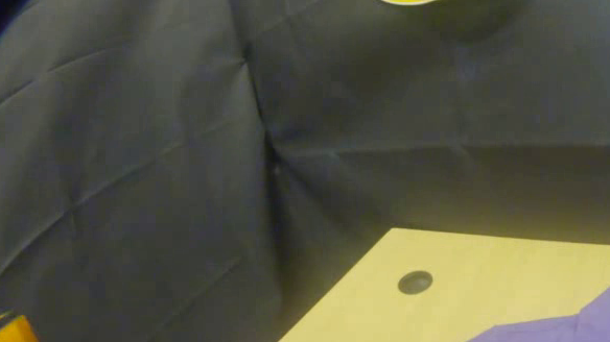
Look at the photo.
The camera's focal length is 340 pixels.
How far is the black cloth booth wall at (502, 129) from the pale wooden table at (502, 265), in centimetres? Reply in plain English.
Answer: The distance separating the black cloth booth wall at (502, 129) and the pale wooden table at (502, 265) is roughly 23.3 centimetres.
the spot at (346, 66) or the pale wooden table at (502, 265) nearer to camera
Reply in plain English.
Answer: From the camera's viewpoint, the closer of the spot at (346, 66) and the pale wooden table at (502, 265) is the pale wooden table at (502, 265).
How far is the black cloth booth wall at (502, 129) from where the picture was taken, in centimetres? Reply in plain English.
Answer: Along the camera's viewing axis, the black cloth booth wall at (502, 129) is 41.7 centimetres out.
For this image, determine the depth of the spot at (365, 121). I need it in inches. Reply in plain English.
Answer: From the viewpoint of this photo, the spot at (365, 121) is 23.9 inches away.
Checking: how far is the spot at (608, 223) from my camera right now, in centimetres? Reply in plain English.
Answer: From the viewpoint of this photo, the spot at (608, 223) is 32.6 centimetres away.
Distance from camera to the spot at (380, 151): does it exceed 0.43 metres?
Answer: Yes
